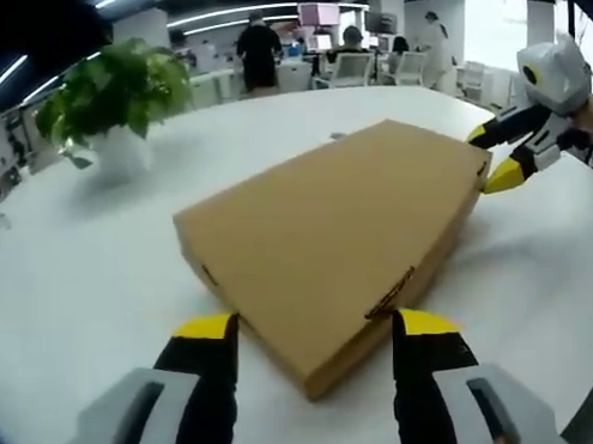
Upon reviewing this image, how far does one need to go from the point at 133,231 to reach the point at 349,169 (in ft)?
1.041

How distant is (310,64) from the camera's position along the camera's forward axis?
2613 millimetres

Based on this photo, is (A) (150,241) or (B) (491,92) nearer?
(A) (150,241)

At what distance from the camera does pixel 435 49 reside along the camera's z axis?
2.452m

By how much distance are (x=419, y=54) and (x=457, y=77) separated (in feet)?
4.163

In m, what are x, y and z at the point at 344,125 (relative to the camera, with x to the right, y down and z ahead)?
(0.114, -0.234, 0.573)

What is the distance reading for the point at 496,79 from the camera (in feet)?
9.938

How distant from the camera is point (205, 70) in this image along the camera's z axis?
4318mm

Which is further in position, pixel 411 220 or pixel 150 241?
pixel 150 241

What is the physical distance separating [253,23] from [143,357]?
2.915m

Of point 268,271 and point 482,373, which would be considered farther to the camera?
point 268,271

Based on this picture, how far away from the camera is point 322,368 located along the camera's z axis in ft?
0.298

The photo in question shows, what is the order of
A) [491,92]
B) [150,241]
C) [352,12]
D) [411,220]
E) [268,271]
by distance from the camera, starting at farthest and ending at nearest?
[352,12] → [491,92] → [150,241] → [411,220] → [268,271]

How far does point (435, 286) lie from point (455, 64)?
16.004 feet

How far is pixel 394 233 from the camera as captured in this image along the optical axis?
0.457 ft

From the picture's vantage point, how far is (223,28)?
14.777ft

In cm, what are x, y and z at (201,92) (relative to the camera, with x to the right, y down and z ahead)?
(-115.5, -150.0, 257.5)

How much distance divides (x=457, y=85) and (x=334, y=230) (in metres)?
4.876

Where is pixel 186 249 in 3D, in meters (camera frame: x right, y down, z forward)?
(-0.078, 0.020, 0.166)

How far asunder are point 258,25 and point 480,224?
2.792 metres

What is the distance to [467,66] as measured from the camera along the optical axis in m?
3.088

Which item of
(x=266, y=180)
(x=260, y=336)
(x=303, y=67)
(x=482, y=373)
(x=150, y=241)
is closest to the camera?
(x=482, y=373)

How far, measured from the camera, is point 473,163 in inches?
7.94
